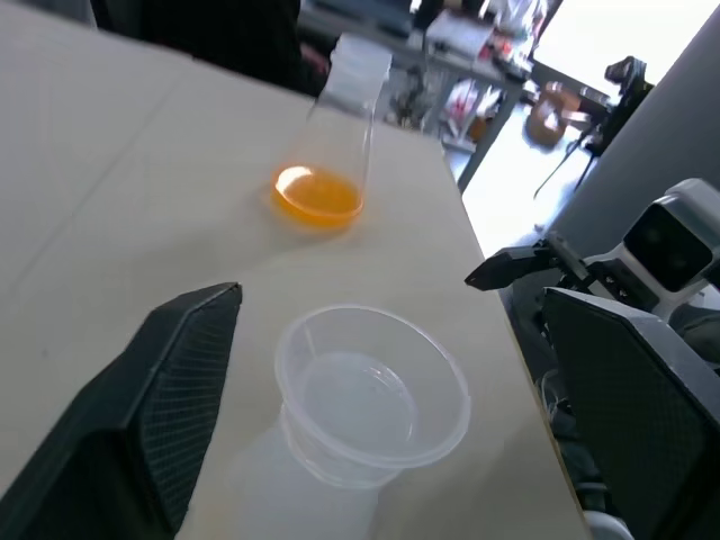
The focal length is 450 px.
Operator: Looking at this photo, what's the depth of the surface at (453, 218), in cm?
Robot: Around 55.8 centimetres
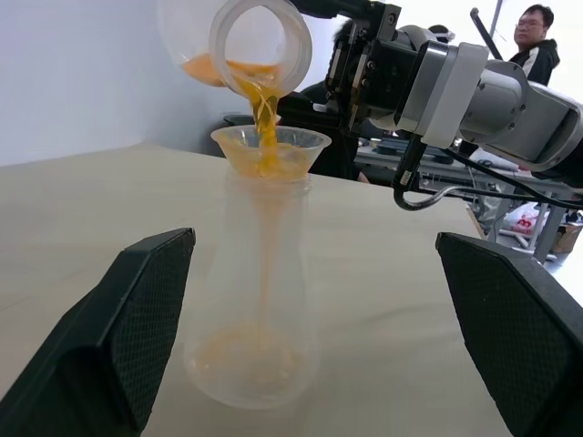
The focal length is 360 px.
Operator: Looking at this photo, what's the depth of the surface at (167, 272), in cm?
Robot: Around 8.1 centimetres
